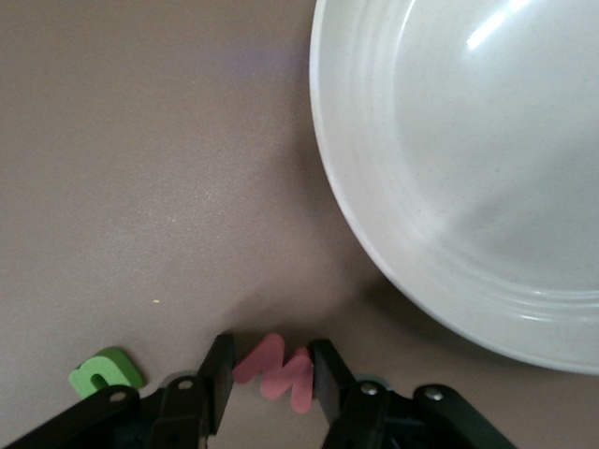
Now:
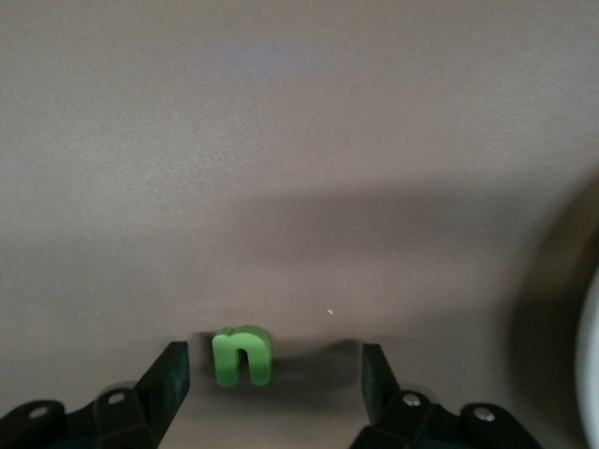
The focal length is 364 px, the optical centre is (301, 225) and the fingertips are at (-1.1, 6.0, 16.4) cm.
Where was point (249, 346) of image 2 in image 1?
[101, 370]
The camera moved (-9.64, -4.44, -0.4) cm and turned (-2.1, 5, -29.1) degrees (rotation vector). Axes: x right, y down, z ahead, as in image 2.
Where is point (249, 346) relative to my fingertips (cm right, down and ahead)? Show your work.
In image 1: (101, 370)
Lens distortion: small
With the camera's turn undone = (101, 370) rotated by (2.1, -5, 29.1) degrees = (15, 235)
Parallax in x = 15 - 249 = -234 px
Pixels from centre = 15 - 301 = -286 px
Depth = (focal length × move right - pixels from centre × move ahead) / parallax = (364 × (-9.64) - (-286) × (-0.4)) / (-234) = (-3508.96 - 114.4) / (-234) = -3623.36 / (-234) = 15.5 cm
Right of the camera = (x - centre x) × depth / focal length = (249 - 301) × 15.5 / 364 = -2.2 cm
Down from the camera = (y - centre y) × depth / focal length = (346 - 225) × 15.5 / 364 = 5.2 cm
Offset = (right, down, depth) - fingertips = (-2.2, 5.2, 15.5) - (-1.1, 6.0, 16.4) = (-1.1, -0.8, -0.9) cm
Between the fingers? yes
